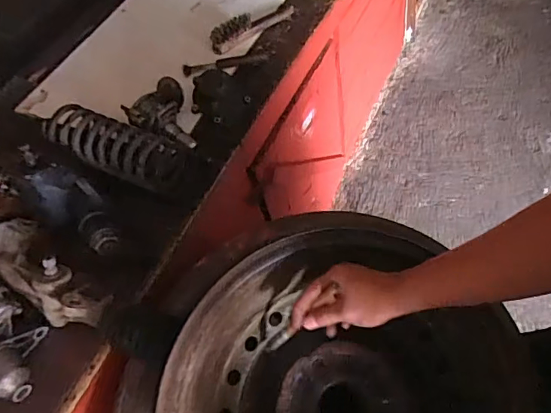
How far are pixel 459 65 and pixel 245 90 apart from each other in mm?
1190

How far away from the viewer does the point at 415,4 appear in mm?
1962

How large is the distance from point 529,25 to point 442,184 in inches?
36.63

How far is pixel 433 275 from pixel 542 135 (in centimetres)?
135.4

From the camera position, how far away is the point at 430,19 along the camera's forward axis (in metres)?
1.903

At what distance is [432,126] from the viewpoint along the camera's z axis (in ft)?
5.374

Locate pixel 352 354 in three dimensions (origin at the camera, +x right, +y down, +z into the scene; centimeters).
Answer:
(10.5, 19.3, 63.9)

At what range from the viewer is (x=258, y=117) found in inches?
37.32

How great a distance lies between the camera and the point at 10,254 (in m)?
0.773

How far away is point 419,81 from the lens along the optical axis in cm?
173.7

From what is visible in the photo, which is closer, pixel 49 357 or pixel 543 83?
pixel 49 357

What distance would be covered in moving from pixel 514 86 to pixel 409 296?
1.502 meters

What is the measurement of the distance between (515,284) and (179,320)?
42.3 cm

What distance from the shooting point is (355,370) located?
63.2cm

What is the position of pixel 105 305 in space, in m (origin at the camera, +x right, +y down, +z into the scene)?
(-0.212, 0.124, 0.673)

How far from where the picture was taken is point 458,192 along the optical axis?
1502 millimetres

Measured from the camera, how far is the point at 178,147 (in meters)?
0.865

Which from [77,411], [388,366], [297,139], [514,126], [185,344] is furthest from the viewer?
[514,126]

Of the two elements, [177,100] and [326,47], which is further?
[326,47]

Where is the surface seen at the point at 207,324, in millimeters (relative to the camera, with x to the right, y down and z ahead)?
(-71, 129, 565)

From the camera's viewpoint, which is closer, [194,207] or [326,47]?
[194,207]

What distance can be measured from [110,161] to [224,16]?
1.475 ft

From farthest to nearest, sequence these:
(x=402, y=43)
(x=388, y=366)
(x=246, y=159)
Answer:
(x=402, y=43) → (x=246, y=159) → (x=388, y=366)
